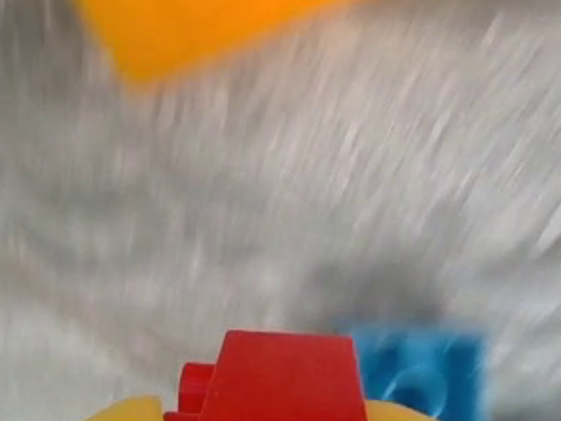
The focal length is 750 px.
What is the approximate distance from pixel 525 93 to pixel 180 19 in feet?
0.309

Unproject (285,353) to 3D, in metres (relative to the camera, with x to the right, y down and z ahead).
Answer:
(0.001, 0.020, 0.107)

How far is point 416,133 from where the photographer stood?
0.189 meters

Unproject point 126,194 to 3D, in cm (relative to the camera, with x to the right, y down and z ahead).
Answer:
(-3.8, -0.4, 18.3)

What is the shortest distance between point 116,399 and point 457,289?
8.9cm

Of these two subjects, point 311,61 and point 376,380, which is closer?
point 376,380

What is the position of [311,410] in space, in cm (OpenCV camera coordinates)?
(0.4, 2.3, 8.7)

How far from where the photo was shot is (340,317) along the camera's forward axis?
0.616 feet

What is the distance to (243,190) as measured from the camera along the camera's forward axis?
0.186 metres

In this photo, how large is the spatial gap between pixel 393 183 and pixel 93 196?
7.5cm

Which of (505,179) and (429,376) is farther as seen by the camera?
(505,179)

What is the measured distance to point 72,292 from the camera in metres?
0.183

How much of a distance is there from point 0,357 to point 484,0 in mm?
151

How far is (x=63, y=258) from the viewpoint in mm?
182

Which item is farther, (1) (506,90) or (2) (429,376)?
(1) (506,90)

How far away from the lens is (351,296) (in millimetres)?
188

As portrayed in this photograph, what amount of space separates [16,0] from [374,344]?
12.0cm

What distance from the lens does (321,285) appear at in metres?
0.187

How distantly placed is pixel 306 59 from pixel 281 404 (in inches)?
4.56

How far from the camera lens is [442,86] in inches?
7.46

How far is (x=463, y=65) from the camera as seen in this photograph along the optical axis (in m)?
0.190
